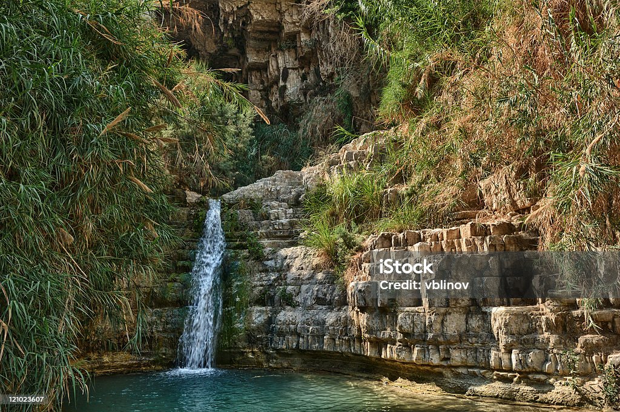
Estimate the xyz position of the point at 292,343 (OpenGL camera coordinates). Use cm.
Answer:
(-27, -207, -745)

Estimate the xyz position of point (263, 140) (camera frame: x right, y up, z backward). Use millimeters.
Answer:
(-1491, 2124, -15906)

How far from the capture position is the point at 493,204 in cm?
689

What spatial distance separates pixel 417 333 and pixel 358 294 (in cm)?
100

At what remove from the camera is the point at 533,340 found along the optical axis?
5215 millimetres

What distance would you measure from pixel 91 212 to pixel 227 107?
328 inches

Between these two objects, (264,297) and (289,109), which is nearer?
(264,297)

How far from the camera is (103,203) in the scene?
16.9 ft

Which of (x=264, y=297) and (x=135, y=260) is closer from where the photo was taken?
(x=135, y=260)

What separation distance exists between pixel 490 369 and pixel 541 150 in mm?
2942

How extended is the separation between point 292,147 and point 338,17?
4.42 metres

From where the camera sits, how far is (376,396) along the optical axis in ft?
18.8

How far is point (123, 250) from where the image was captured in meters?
5.45

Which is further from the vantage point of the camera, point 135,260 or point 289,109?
point 289,109

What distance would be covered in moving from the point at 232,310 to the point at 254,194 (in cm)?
281

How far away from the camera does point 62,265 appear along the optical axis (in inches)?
184

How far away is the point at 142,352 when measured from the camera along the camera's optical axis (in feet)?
26.3

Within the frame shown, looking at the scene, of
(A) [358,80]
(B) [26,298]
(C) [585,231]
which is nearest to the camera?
(B) [26,298]

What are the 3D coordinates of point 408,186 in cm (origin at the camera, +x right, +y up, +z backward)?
(158, 31, -788)

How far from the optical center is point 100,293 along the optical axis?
5.19 m

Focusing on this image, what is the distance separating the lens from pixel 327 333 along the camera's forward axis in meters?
7.07

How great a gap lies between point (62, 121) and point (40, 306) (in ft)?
5.73

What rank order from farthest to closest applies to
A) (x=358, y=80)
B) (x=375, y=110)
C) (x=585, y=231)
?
(x=358, y=80)
(x=375, y=110)
(x=585, y=231)
